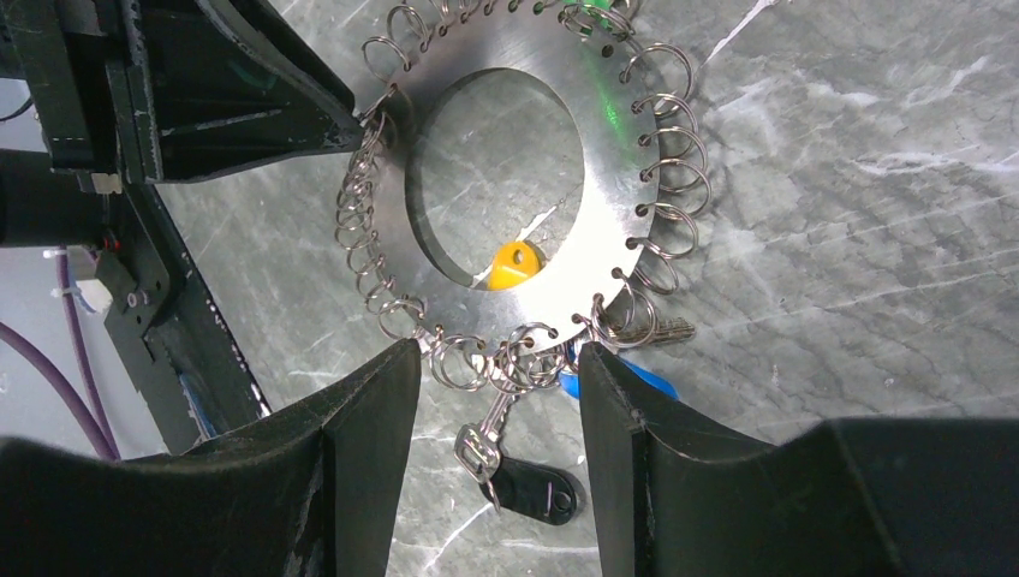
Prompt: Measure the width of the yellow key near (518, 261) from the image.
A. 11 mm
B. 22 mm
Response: B. 22 mm

